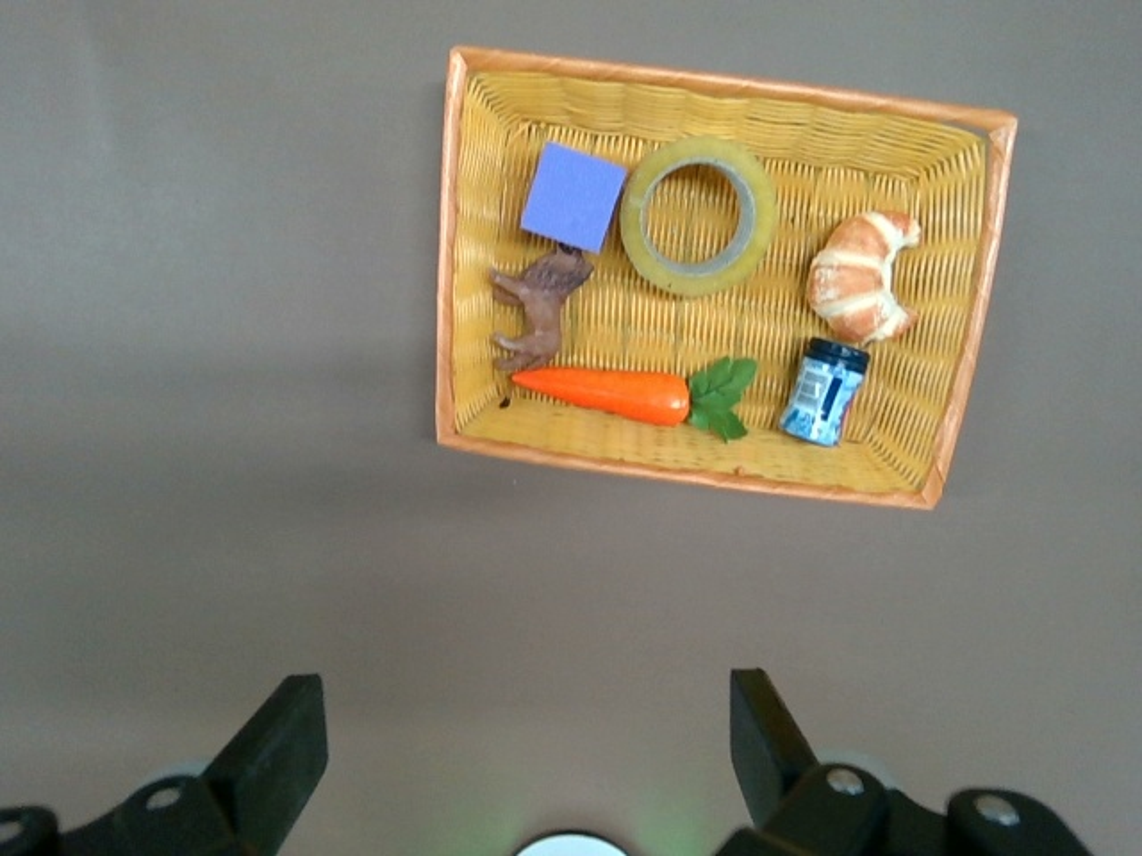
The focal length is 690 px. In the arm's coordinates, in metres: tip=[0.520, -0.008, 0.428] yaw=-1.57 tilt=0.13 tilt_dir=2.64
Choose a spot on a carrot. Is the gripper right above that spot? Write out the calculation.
Carrot: pixel (645, 396)
Where the gripper would land: (586, 392)
Offset right in the picture: about 0.046 m
Offset up in the picture: about -0.003 m
Picture right, in the arm's axes = (cos(yaw), sin(yaw)) = (cos(-1.57), sin(-1.57)) = (0.001, -1.000)
Picture up, in the arm's axes = (-sin(yaw), cos(yaw)) = (1.000, 0.001)
Move = offset right * picture right + offset up * picture up = 0.046 * (0.001, -1.000) + (-0.003) * (1.000, 0.001) = (-0.003, -0.046) m
New position = tip + move = (0.520, -0.008) + (-0.003, -0.046) = (0.517, -0.054) m
Length of the move = sqrt((-0.003)^2 + (-0.046)^2) = 0.046 m
Lined up (within 0.02 m)? 0.046 >= 0.02, so no
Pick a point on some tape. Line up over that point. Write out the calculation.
Tape: pixel (703, 277)
Where the gripper would land: (586, 392)
Offset right in the picture: about 0.088 m
Offset up in the picture: about 0.090 m
Picture right, in the arm's axes = (cos(yaw), sin(yaw)) = (cos(-1.57), sin(-1.57)) = (0.001, -1.000)
Picture up, in the arm's axes = (-sin(yaw), cos(yaw)) = (1.000, 0.001)
Move = offset right * picture right + offset up * picture up = 0.088 * (0.001, -1.000) + 0.090 * (1.000, 0.001) = (0.090, -0.088) m
New position = tip + move = (0.520, -0.008) + (0.090, -0.088) = (0.610, -0.096) m
Length of the move = sqrt(0.090^2 + (-0.088)^2) = 0.126 m
Lined up to begin with (within 0.02 m)? 0.126 >= 0.02, so no
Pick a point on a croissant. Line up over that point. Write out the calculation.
Croissant: pixel (850, 271)
Where the gripper would land: (586, 392)
Offset right in the picture: about 0.196 m
Offset up in the picture: about 0.093 m
Picture right, in the arm's axes = (cos(yaw), sin(yaw)) = (cos(-1.57), sin(-1.57)) = (0.001, -1.000)
Picture up, in the arm's axes = (-sin(yaw), cos(yaw)) = (1.000, 0.001)
Move = offset right * picture right + offset up * picture up = 0.196 * (0.001, -1.000) + 0.093 * (1.000, 0.001) = (0.093, -0.196) m
New position = tip + move = (0.520, -0.008) + (0.093, -0.196) = (0.613, -0.204) m
Length of the move = sqrt(0.093^2 + (-0.196)^2) = 0.217 m
Lined up to begin with (within 0.02 m)? 0.217 >= 0.02, so no
